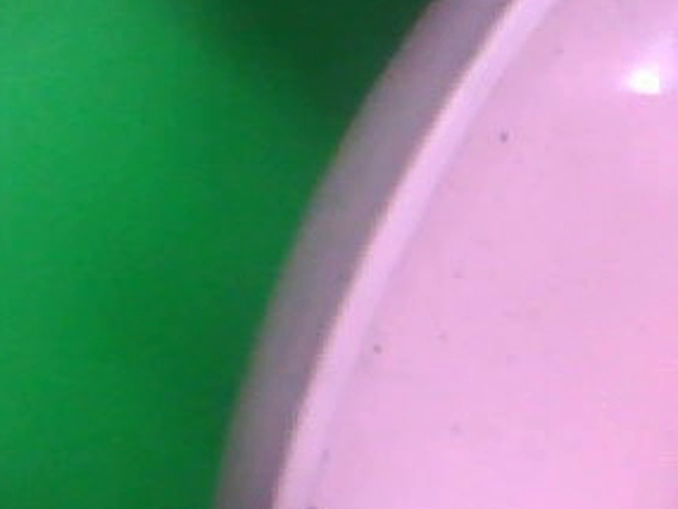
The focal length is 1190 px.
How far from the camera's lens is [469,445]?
0.436 feet

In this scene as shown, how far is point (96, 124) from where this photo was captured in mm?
231

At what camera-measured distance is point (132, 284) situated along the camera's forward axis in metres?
0.24

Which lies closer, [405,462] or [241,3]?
[405,462]

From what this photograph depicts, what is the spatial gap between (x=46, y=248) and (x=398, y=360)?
12.3 centimetres

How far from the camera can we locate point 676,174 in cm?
13.9

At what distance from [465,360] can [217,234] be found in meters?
0.13

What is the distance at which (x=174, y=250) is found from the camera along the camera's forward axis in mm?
245

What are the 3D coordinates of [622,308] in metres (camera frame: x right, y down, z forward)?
(0.032, 0.006, 0.141)

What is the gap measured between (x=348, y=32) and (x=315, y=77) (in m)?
0.01

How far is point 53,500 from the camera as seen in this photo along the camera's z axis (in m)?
0.24

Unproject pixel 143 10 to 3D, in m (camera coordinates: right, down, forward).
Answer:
(-0.038, -0.048, 0.232)

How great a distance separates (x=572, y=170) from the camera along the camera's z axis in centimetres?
13.1

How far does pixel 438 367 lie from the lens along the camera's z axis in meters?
0.13

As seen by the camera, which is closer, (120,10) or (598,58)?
(598,58)

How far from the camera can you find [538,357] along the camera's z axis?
136 millimetres

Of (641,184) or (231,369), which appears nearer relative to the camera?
(641,184)

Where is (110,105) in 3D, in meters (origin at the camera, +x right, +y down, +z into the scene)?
(-0.045, -0.029, 0.231)

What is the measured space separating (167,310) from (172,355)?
10mm

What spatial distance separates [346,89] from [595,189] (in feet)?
0.43

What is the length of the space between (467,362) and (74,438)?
0.13 meters
